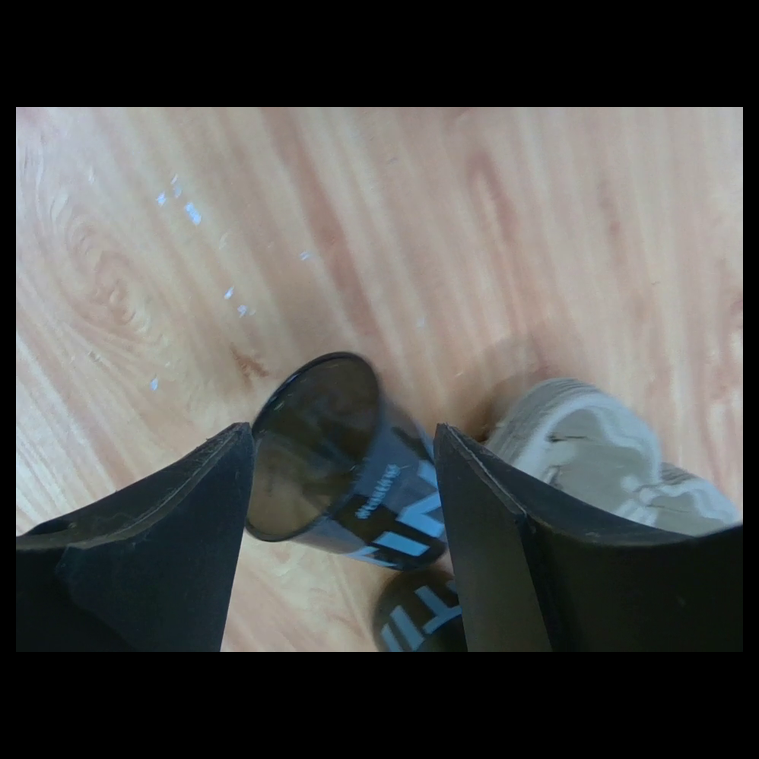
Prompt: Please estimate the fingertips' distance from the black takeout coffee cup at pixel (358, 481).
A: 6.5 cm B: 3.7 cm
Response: B

